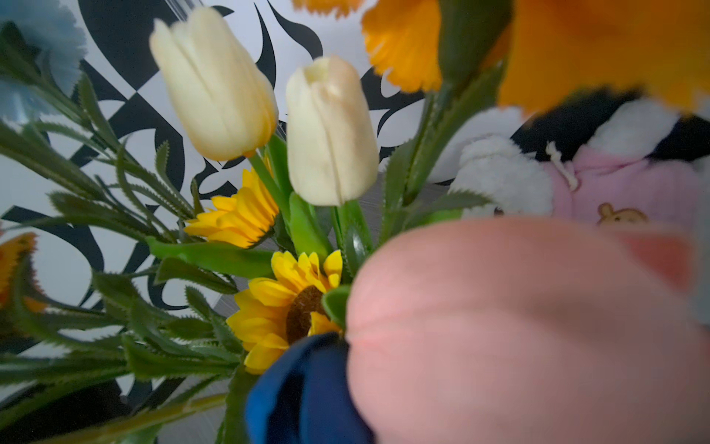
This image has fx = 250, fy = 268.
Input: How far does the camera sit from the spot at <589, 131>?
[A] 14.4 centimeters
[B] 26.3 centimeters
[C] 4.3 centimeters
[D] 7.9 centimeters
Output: [B]
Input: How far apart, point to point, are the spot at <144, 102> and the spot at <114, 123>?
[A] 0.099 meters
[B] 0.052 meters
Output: [B]
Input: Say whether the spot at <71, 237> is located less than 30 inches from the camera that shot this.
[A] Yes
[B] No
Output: [A]
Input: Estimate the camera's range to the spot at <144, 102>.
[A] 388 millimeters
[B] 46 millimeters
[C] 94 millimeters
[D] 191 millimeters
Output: [A]
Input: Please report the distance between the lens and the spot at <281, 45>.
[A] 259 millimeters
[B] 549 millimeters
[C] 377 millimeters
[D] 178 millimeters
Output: [C]
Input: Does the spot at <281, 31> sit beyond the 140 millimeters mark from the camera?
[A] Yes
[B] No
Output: [A]
